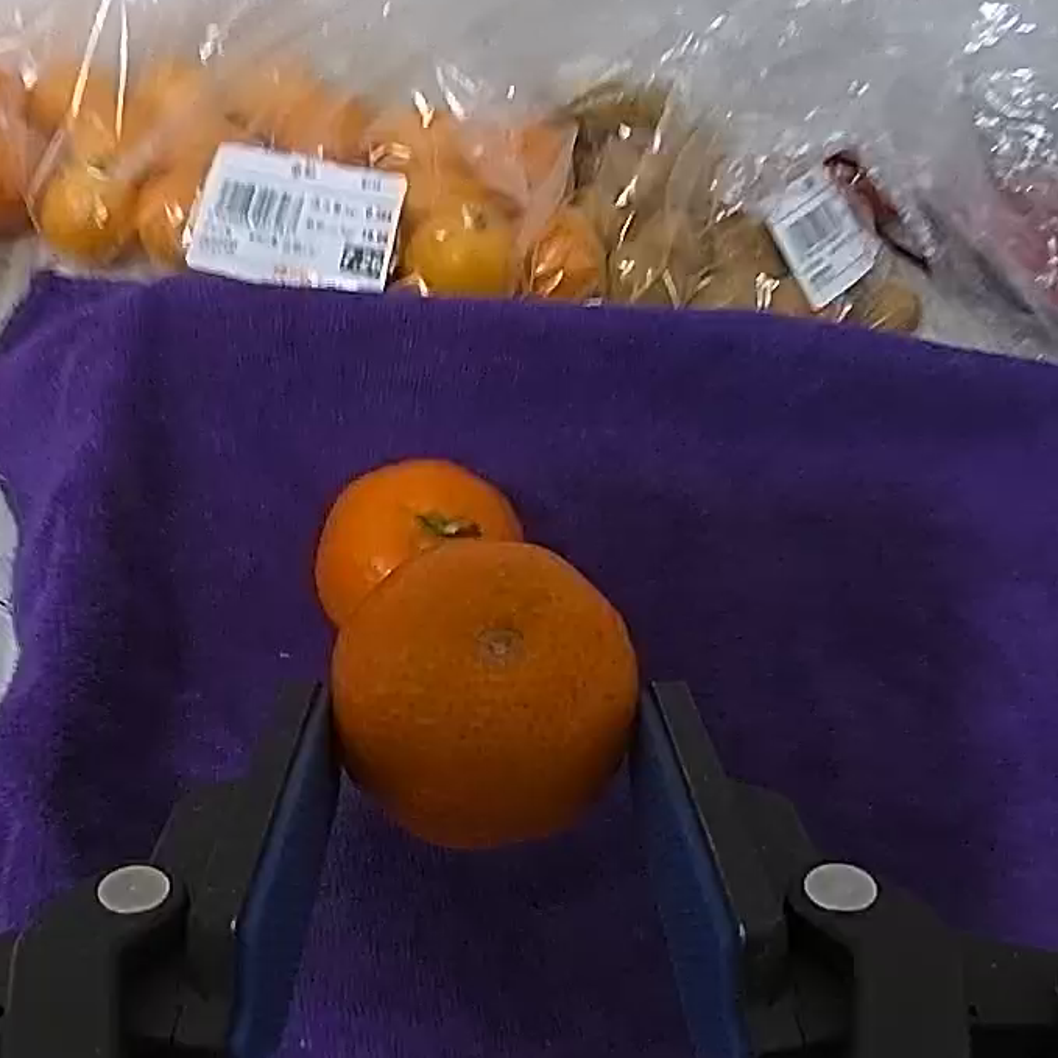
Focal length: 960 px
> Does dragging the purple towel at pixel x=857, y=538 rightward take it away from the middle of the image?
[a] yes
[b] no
[a] yes
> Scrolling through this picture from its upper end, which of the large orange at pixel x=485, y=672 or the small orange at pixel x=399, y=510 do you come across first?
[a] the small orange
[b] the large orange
[a] the small orange
